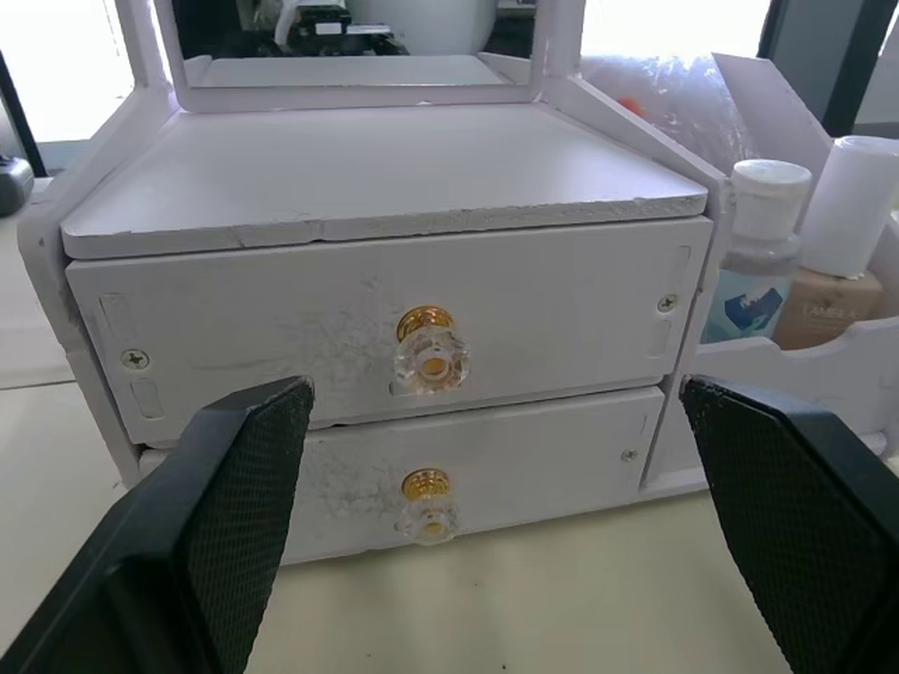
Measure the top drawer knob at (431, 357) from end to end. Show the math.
Real span ≈ 2.1 cm
Opposite edges: (431, 306), (431, 392)
Span in the image = 392 - 306 = 86 px
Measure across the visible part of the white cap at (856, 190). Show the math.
Real span ≈ 4.7 cm
Opposite edges: (826, 272), (876, 138)
Span in the image = √((876 - 826)² + (272 - 138)²) = 143 px
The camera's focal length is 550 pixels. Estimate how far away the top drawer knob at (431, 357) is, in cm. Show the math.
Distance = focal length × real span / span in the image = 550 × 2.1 / 86 = 13.4 cm
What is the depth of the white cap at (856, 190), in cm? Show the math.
Distance = focal length × real span / span in the image = 550 × 4.7 / 143 = 18.1 cm
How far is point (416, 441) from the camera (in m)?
0.15
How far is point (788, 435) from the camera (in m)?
0.07
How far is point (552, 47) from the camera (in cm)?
21.9
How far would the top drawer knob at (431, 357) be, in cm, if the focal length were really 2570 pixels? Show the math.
Distance = focal length × real span / span in the image = 2570 × 2.1 / 86 = 62.8 cm
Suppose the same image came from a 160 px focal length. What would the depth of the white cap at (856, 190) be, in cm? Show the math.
Distance = focal length × real span / span in the image = 160 × 4.7 / 143 = 5.3 cm
